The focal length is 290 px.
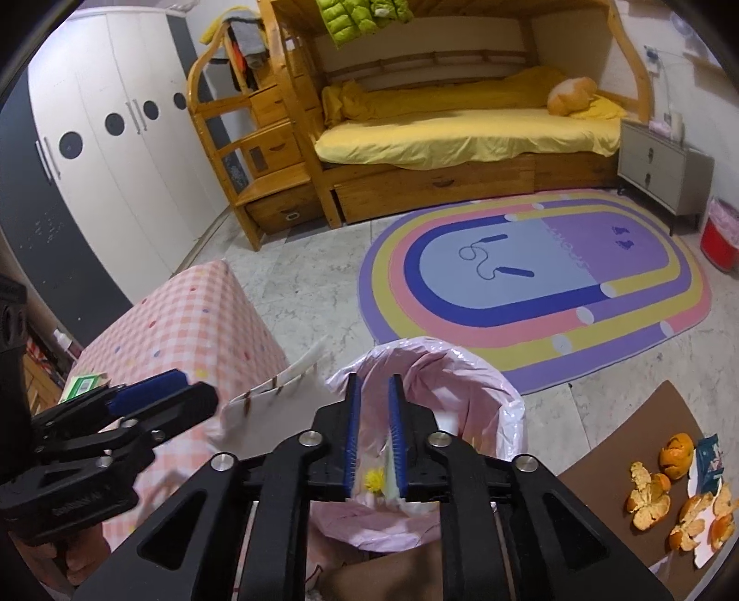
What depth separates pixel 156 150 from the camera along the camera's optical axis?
120.1 centimetres

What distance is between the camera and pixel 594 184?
1039mm

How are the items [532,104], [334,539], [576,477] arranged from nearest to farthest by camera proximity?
1. [576,477]
2. [334,539]
3. [532,104]

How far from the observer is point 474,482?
60 mm

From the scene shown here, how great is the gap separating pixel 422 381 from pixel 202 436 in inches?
11.86

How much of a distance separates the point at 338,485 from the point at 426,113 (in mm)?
1890

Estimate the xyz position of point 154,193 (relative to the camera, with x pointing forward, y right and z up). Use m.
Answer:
(1.244, -1.338, 0.739)

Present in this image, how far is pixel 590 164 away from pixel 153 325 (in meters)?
1.73

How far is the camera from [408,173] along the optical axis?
1.10 meters

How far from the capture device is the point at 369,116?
1614 mm

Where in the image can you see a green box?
(83, 384)

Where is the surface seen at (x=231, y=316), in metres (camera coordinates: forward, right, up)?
(0.420, -0.228, -0.003)

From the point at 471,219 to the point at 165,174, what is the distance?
6.068 ft

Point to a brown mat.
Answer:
[647, 416]

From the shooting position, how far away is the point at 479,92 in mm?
1537

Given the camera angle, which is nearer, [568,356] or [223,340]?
[223,340]

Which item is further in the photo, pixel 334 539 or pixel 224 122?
pixel 224 122

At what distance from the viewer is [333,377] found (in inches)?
14.96

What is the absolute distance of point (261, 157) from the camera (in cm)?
132.2
